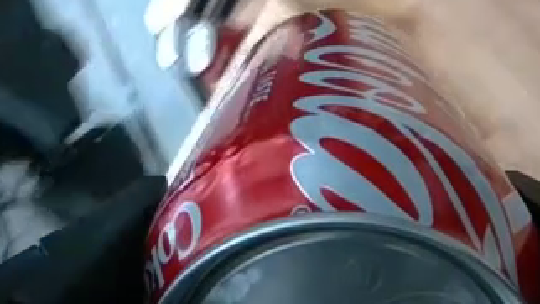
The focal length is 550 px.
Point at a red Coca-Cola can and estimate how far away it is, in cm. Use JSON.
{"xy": [346, 261], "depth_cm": 7.4}
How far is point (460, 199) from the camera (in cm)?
7.9
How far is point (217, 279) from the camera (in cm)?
7.6
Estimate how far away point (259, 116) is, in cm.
9.1
